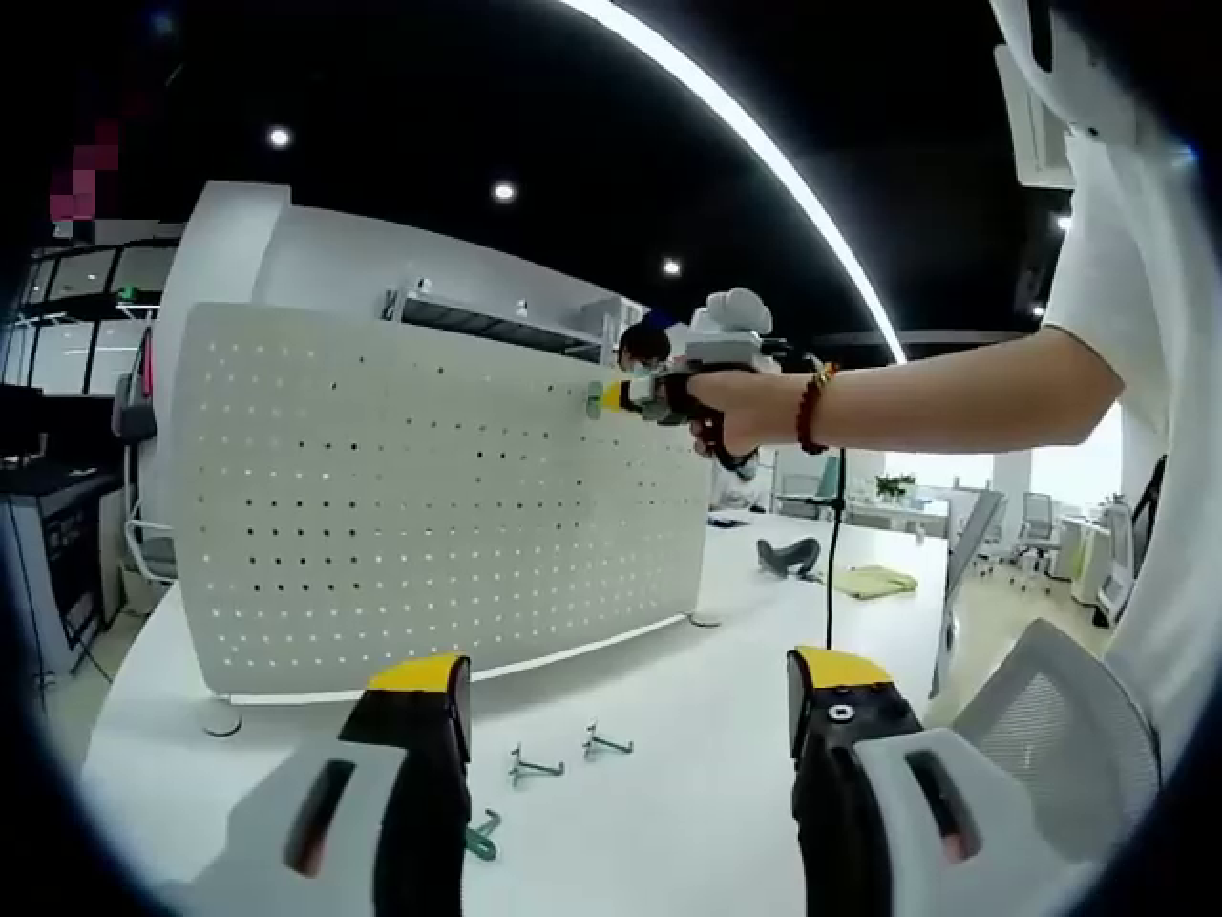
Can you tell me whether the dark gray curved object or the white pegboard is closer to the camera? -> That would be the white pegboard.
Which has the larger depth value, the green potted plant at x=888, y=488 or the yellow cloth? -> That would be the green potted plant.
